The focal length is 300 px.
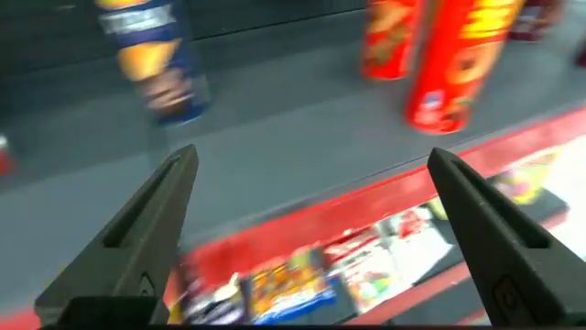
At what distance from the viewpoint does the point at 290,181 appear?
0.295 meters

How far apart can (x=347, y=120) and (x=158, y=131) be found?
0.759 ft

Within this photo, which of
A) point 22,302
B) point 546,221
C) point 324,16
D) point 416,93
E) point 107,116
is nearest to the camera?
point 22,302

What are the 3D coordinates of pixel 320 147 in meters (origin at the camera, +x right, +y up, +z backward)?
(0.028, 0.024, -0.332)

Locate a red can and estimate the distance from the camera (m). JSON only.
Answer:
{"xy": [459, 64], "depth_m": 0.283}

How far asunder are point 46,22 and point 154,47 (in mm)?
171

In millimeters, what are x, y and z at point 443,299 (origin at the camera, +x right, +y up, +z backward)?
(494, -434, -1003)

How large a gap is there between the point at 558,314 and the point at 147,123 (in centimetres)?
41.1

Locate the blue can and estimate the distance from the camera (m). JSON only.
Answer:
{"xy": [151, 55], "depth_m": 0.313}

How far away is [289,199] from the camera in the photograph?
0.279 meters

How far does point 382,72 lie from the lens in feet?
1.389

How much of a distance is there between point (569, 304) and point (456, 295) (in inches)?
44.90

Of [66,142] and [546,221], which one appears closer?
[66,142]

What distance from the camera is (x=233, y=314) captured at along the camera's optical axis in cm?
58.7

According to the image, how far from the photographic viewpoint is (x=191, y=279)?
25.4cm

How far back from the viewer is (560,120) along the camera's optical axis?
0.361 m

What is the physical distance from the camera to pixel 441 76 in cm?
29.8

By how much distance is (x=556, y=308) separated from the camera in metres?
0.065

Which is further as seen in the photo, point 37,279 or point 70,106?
point 70,106
